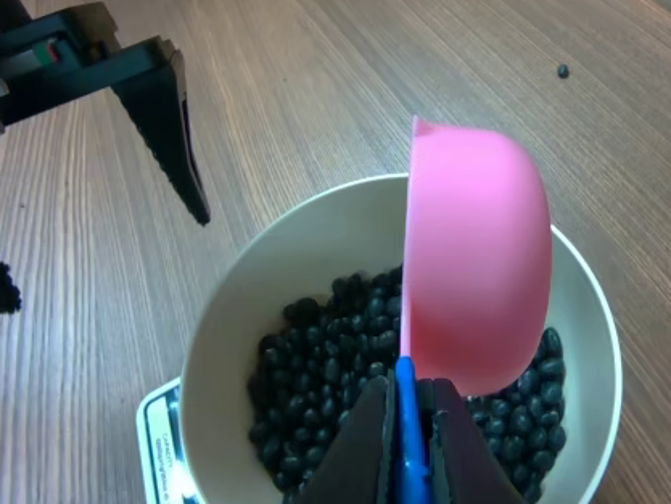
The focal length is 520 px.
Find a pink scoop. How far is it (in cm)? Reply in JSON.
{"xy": [477, 239], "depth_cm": 12.2}
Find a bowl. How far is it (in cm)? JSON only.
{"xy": [338, 237], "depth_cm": 26.1}
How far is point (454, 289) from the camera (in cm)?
12.0
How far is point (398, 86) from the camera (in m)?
0.432
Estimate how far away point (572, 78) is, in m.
0.406
